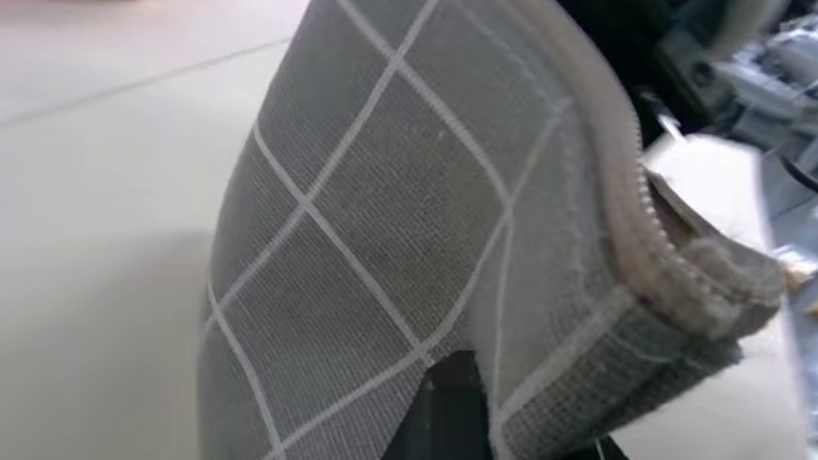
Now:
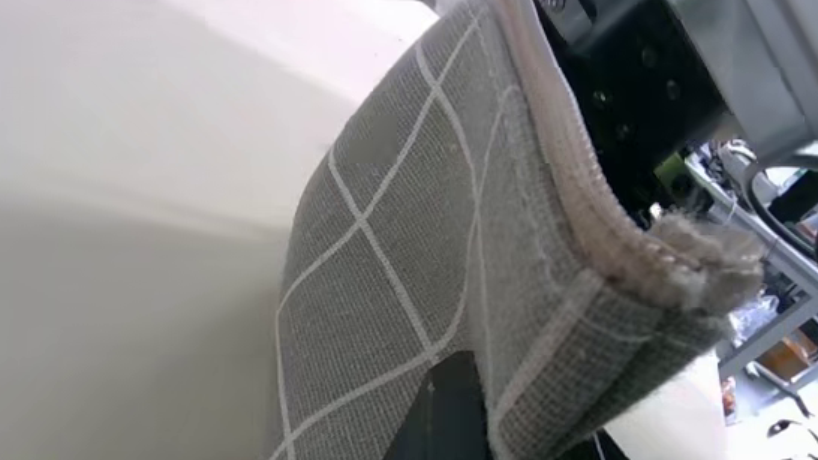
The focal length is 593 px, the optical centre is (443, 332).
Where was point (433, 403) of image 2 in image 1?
on the gripper
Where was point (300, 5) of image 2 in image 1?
hidden
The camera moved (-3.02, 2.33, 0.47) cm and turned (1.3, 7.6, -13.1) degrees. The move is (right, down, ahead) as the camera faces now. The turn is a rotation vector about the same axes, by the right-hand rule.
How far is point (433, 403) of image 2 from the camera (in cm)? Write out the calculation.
In image 1: it moves with the camera, so can't triangulate
Estimated depth ≈ 7.2 cm
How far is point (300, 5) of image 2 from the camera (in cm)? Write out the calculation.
In image 1: hidden, so can't triangulate
Estimated depth ≈ 40.0 cm
